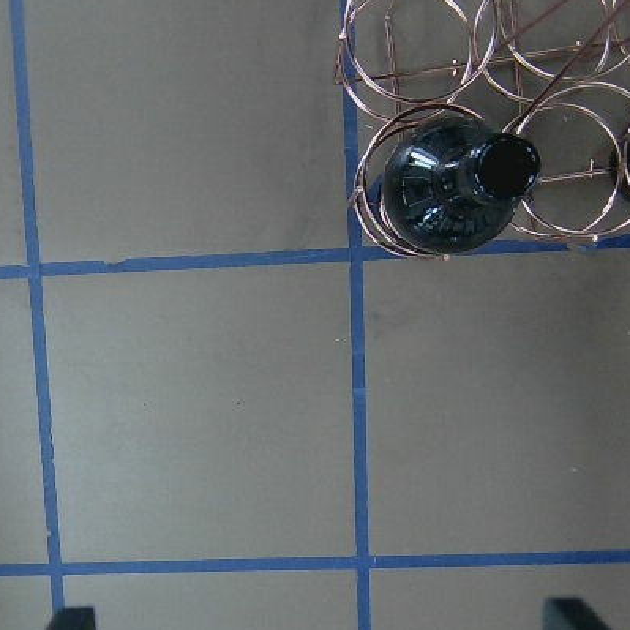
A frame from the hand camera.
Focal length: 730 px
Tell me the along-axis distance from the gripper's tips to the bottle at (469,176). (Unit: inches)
Roughly 5.9 inches ahead of the tips.
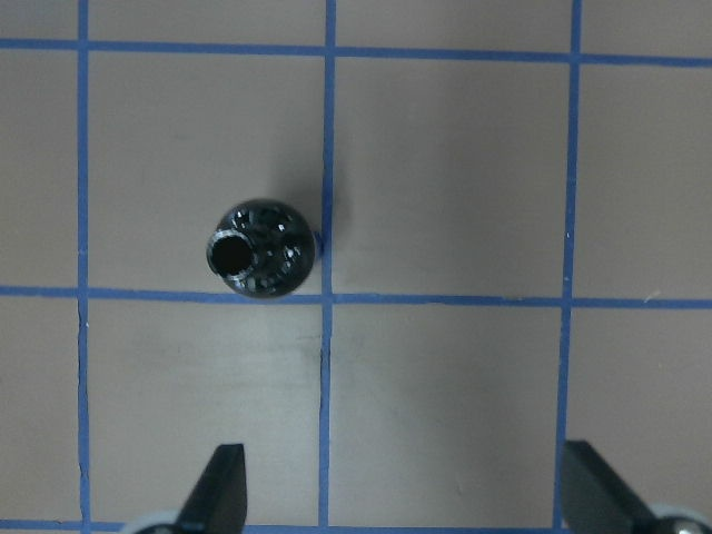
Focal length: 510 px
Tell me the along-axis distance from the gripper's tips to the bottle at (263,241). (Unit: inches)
Roughly 7.3 inches ahead of the tips.
